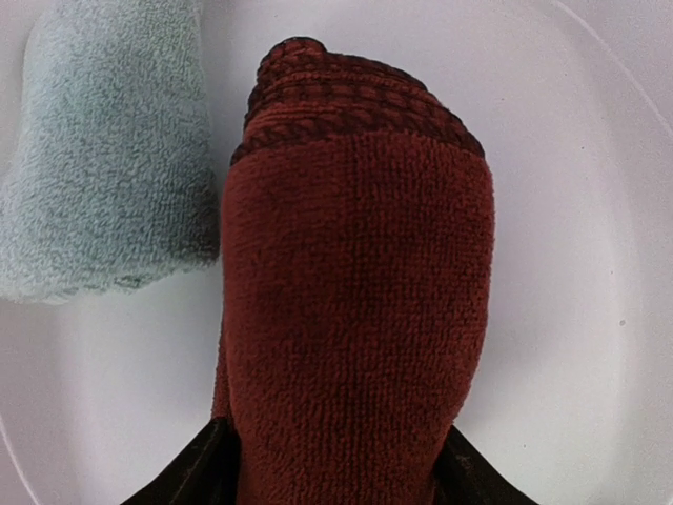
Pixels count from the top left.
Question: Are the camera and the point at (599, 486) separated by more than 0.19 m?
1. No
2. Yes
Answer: 1. No

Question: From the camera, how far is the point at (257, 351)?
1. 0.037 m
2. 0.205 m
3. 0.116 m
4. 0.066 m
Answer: 4. 0.066 m

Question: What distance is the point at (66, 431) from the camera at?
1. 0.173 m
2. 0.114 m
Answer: 2. 0.114 m

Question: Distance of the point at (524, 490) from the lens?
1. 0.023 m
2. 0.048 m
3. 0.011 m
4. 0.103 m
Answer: 4. 0.103 m

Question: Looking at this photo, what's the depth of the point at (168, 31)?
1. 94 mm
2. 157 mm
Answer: 1. 94 mm

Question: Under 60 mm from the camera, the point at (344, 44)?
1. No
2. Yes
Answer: 1. No

